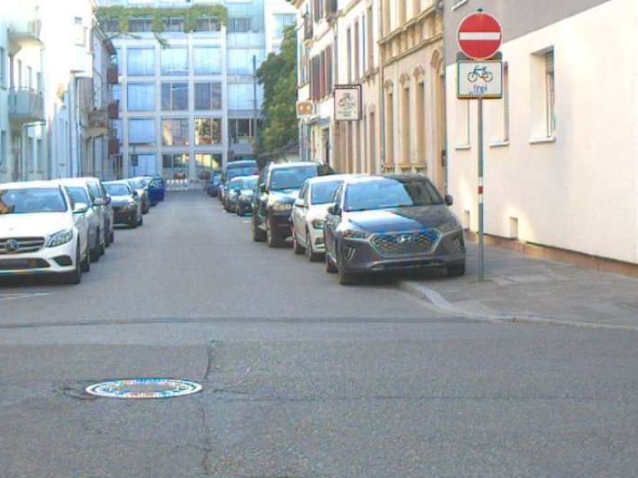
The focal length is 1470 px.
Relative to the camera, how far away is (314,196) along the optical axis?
27.2 m

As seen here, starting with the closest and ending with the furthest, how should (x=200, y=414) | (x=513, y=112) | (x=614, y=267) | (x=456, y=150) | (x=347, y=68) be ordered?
1. (x=200, y=414)
2. (x=614, y=267)
3. (x=513, y=112)
4. (x=456, y=150)
5. (x=347, y=68)

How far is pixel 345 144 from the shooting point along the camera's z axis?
51965mm

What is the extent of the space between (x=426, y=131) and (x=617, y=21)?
15.8 m

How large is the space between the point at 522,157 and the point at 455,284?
5259 mm

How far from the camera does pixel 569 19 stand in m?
21.2

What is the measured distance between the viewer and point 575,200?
831 inches

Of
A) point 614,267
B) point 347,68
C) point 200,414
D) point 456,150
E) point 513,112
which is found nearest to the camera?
point 200,414

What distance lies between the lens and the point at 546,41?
74.2 ft

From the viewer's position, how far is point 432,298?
18.3m

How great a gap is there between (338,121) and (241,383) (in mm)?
44658

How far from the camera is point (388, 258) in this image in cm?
2013

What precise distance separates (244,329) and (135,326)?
49.1 inches

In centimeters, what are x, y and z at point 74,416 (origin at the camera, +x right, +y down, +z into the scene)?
(-148, 103, 885)

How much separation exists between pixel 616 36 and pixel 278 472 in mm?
12893

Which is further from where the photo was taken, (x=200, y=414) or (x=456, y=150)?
(x=456, y=150)

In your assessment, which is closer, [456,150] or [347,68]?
[456,150]

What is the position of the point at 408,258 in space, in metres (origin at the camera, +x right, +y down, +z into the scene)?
(1.22, 0.25, 20.16)

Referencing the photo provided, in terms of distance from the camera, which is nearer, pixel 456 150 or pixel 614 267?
pixel 614 267

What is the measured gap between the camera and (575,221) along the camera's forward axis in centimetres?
2121

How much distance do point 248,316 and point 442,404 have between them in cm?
678

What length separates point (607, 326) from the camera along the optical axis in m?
14.6

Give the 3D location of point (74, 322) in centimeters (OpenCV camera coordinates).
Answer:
(-255, 83, 1525)
